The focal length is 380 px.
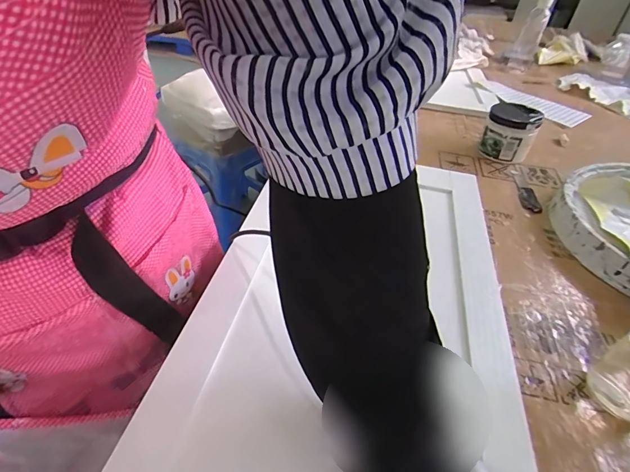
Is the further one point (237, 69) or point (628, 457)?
point (628, 457)

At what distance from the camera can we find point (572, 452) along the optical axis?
296mm

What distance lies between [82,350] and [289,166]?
11.27 inches

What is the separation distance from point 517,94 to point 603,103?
0.529ft

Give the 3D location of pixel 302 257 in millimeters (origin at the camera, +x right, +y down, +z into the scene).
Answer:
(-7, 12, 206)

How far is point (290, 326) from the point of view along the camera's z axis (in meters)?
0.228

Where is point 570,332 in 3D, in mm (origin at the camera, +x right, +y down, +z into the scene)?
(252, 96, 375)

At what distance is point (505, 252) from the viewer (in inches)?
18.63

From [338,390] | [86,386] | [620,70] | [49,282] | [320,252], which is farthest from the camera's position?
[620,70]

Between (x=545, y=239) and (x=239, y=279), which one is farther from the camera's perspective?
(x=545, y=239)

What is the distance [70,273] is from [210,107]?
0.951 meters

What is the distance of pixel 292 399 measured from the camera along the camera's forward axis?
30.7 cm

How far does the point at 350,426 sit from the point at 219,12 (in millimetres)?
227

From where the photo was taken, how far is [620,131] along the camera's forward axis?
72.0 cm

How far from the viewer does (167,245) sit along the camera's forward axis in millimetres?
356

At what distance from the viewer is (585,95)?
2.610 feet

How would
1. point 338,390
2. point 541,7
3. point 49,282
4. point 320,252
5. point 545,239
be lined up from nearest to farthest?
point 320,252 < point 338,390 < point 49,282 < point 545,239 < point 541,7

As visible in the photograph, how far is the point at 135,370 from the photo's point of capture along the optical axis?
1.385ft

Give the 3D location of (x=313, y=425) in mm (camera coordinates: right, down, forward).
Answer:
(-2, 145, 291)

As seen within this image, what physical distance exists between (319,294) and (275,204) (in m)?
0.055

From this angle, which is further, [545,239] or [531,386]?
[545,239]

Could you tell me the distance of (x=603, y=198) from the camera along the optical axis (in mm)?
492
